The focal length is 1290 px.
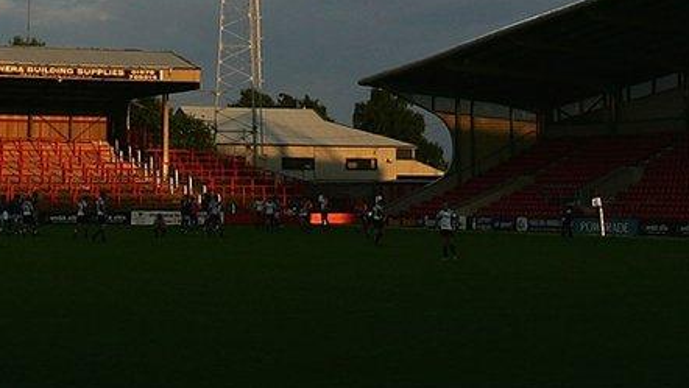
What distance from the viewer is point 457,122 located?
72545 millimetres

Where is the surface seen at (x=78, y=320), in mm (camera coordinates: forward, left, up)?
(16216, 3360, -1596)

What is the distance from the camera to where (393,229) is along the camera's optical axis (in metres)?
64.4

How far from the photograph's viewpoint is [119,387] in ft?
35.0

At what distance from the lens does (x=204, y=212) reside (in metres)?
58.4

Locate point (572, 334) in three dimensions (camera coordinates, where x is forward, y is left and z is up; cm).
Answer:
(1509, -266, -164)

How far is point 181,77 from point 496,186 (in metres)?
17.7

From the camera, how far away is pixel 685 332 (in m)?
15.2

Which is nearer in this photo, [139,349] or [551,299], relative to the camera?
[139,349]

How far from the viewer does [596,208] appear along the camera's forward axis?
192ft

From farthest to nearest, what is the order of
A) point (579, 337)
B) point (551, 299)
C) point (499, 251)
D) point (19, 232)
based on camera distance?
point (19, 232), point (499, 251), point (551, 299), point (579, 337)

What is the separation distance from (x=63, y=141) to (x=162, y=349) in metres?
66.8

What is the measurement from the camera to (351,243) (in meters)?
44.3

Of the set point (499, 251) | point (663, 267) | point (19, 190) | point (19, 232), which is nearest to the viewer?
point (663, 267)

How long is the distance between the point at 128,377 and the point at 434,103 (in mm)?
61444

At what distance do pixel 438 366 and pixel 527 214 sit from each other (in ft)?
163

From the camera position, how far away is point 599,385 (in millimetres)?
10995

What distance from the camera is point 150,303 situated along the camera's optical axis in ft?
62.0

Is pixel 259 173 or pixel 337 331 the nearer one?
pixel 337 331

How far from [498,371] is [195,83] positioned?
59.3 m

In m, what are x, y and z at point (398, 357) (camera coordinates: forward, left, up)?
(12.77, -0.53, -1.62)

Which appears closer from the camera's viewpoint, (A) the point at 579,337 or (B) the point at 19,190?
(A) the point at 579,337

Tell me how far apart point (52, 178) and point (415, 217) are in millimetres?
19899
